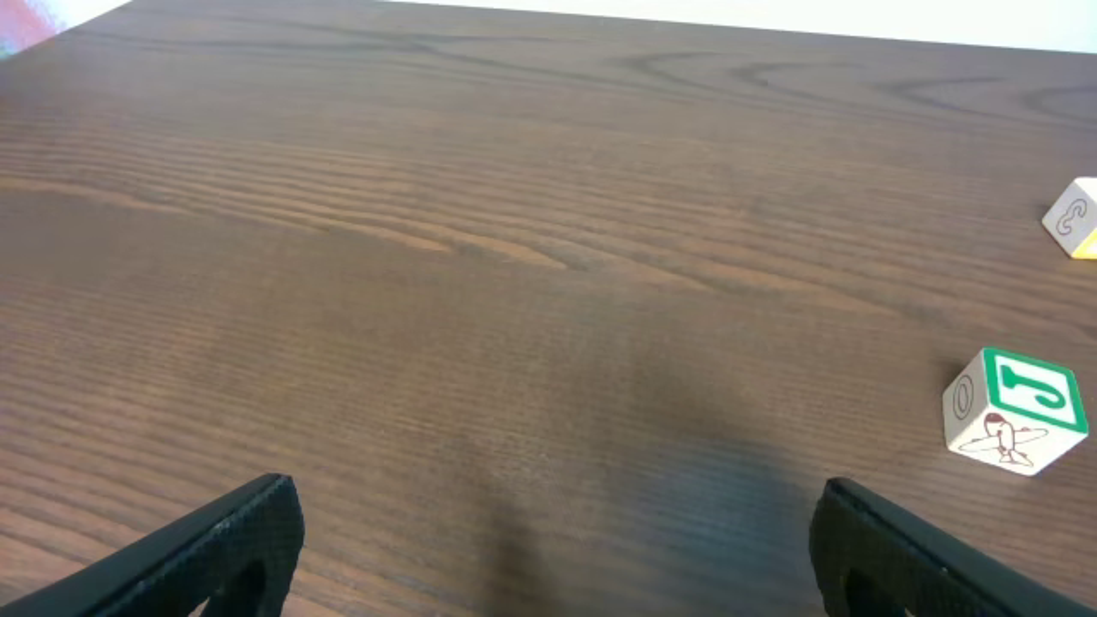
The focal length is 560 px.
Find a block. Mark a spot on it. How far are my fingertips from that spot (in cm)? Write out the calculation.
Where the fingertips would meet: at (546, 506), depth ≈ 9.5 cm
Block: at (1015, 417), depth ≈ 18.9 cm
Forward = object depth - fingertip depth = 18.9 - 9.5 = 9.4 cm
Right of the fingertips ≈ 16.0 cm
Down from the fingertips ≈ 0.3 cm
Straight-line distance = sqrt(forward^2 + right^2 + down^2) = sqrt(9.4^2 + 16.0^2 + 0.3^2) = 18.6 cm
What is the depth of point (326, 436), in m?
0.219
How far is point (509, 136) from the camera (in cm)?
37.2
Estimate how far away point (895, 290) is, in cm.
27.1
